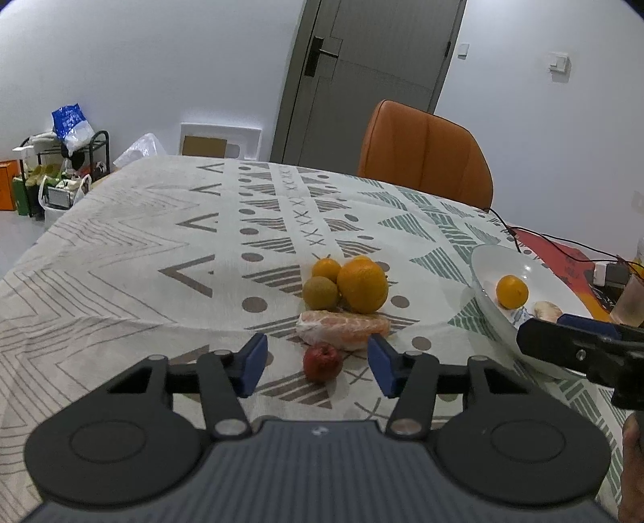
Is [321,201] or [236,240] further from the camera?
[321,201]

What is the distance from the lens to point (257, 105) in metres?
1.420

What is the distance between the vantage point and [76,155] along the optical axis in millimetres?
1187

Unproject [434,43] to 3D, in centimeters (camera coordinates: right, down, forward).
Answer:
(67.2, -132.4, 129.1)

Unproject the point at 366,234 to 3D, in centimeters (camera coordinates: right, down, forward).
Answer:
(5.4, -3.9, 34.1)

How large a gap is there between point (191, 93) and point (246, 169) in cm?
131.2

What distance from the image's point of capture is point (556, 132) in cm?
77.1

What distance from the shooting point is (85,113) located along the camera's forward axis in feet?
3.842

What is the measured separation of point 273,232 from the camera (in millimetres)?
294

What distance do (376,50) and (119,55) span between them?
1436 millimetres

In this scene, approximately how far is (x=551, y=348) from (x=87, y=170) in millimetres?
1915

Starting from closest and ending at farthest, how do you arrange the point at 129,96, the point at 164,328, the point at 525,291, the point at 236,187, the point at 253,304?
the point at 164,328 < the point at 253,304 < the point at 525,291 < the point at 236,187 < the point at 129,96

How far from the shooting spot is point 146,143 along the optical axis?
124.9 centimetres

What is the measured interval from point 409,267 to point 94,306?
28.5 centimetres

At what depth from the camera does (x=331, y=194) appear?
0.406m

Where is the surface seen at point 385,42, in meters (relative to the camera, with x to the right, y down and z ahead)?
(0.366, -1.249, 1.280)

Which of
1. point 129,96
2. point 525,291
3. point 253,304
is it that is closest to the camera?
point 253,304

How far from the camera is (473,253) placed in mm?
287

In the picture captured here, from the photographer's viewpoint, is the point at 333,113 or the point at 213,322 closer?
the point at 213,322

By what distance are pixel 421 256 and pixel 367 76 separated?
1.504 metres

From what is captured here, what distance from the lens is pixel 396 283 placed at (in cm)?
27.6

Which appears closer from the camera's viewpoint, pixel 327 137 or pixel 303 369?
pixel 303 369

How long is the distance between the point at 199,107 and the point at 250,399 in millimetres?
1649
